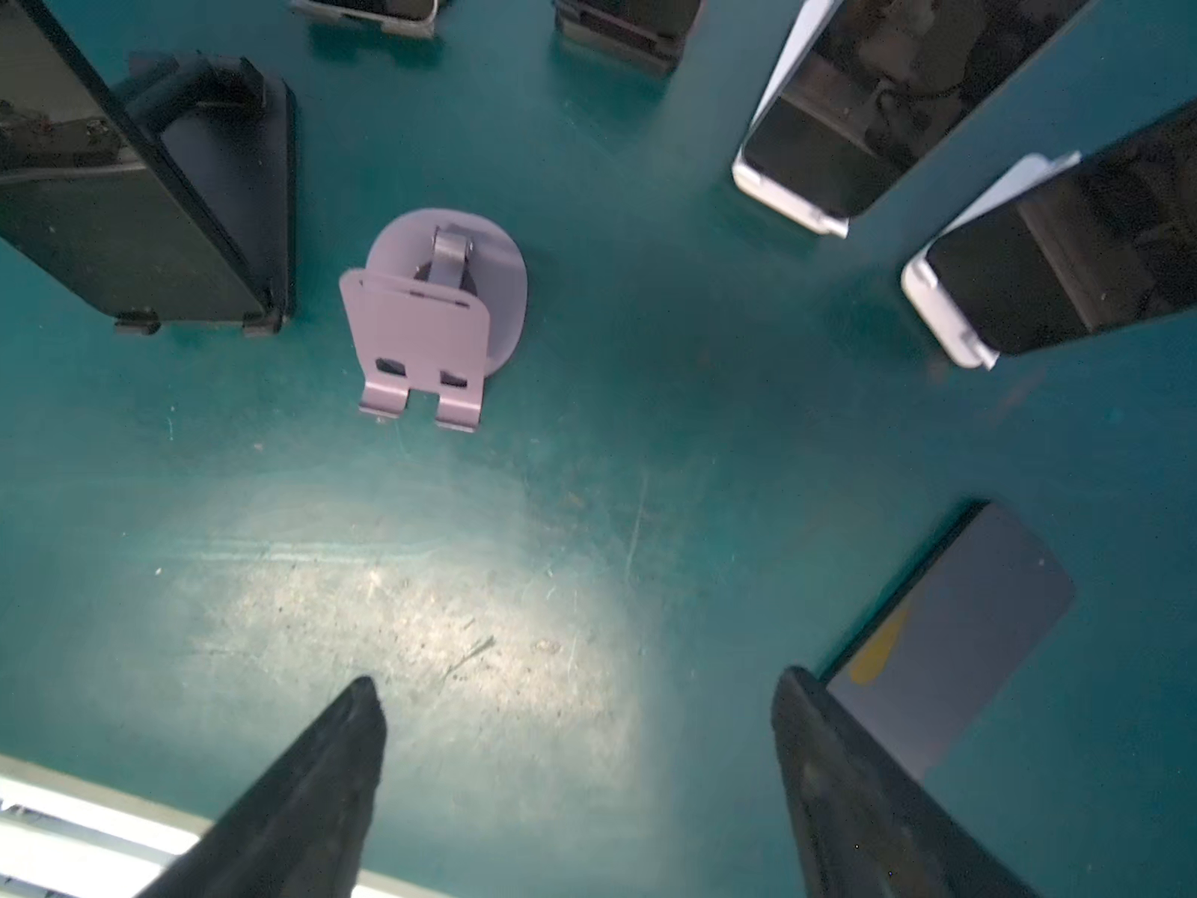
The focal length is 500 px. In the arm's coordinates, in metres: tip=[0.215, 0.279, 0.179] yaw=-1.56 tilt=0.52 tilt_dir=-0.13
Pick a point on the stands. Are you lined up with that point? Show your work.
Stands: pixel (429, 326)
Where the gripper would land: (541, 553)
Offset right in the picture ≈ -0.050 m
Offset up in the picture ≈ 0.098 m
Picture right, in the arm's axes = (cos(yaw), sin(yaw)) = (cos(-1.56), sin(-1.56)) = (0.011, -1.000)
Picture up, in the arm's axes = (-sin(yaw), cos(yaw)) = (1.000, 0.011)
Move = offset right * picture right + offset up * picture up = -0.050 * (0.011, -1.000) + 0.098 * (1.000, 0.011) = (0.097, 0.051) m
Target = tip + move = (0.215, 0.279) + (0.097, 0.051) = (0.312, 0.330) m
Length of the move = sqrt(0.097^2 + 0.051^2) = 0.110 m
Lined up (within 0.02 m)? 0.110 >= 0.02, so no
